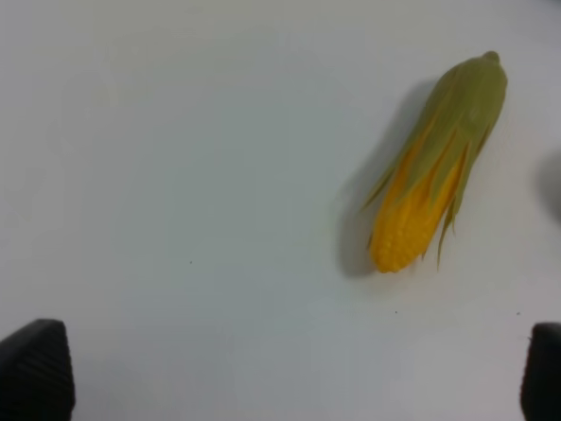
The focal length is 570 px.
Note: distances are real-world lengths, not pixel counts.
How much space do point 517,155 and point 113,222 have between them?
0.255 meters

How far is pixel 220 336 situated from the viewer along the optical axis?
315mm

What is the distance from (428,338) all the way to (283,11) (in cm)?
22.5

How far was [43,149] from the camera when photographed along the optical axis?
332mm

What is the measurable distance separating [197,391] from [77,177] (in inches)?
5.44

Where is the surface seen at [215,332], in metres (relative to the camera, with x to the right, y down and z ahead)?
(-0.036, 0.067, 0.315)

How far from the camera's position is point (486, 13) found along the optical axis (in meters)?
0.399

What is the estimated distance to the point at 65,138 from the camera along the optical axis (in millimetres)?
336

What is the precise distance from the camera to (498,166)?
0.371 metres

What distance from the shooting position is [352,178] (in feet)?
1.146

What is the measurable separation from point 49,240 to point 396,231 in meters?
0.189

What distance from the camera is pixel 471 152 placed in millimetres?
295

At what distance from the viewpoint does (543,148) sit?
37.8 centimetres

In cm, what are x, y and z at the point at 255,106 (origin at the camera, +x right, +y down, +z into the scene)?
(-1.5, -6.5, 35.8)

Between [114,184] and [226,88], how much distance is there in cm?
9.1

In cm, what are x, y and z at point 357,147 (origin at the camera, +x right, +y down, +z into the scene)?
(4.7, -3.9, 35.5)

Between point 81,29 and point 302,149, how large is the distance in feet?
0.513

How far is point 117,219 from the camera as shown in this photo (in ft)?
1.076
